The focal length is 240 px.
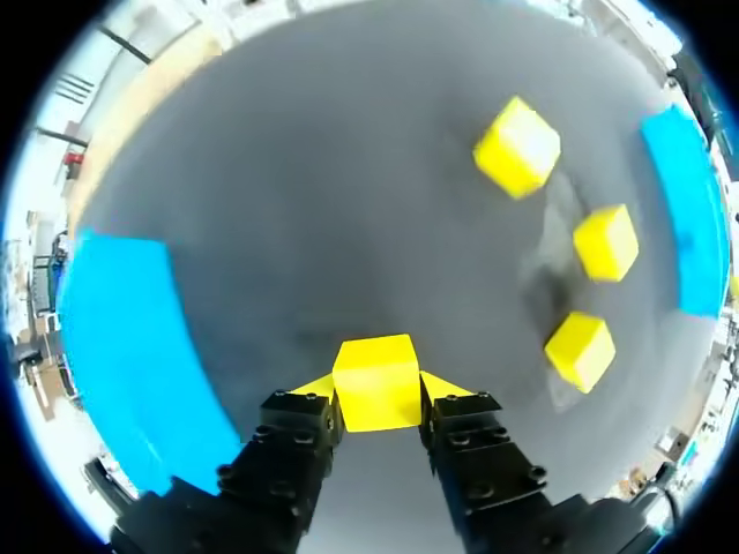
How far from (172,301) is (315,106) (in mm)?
147

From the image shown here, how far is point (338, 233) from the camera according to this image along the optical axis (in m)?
0.115

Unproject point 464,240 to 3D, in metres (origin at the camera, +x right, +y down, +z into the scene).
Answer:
(0.042, -0.021, 0.115)

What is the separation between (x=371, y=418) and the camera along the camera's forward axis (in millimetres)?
88

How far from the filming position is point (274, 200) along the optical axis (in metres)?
0.114

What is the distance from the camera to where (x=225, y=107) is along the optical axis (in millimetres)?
108

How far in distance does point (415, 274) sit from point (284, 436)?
9.0cm

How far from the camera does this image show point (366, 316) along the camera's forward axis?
0.388 feet

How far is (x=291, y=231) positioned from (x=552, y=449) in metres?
0.244

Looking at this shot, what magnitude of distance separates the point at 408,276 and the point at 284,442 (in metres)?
0.089

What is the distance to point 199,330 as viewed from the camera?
11.8 centimetres

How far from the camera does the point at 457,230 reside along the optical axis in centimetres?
11.4

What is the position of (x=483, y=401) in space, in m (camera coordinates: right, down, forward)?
(0.038, 0.044, 0.077)

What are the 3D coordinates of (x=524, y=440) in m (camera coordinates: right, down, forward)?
(0.102, 0.112, 0.123)

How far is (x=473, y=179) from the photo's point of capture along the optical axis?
0.368ft

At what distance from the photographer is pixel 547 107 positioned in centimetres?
10.6

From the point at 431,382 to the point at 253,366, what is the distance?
3.84 inches

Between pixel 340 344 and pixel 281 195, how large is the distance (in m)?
0.083
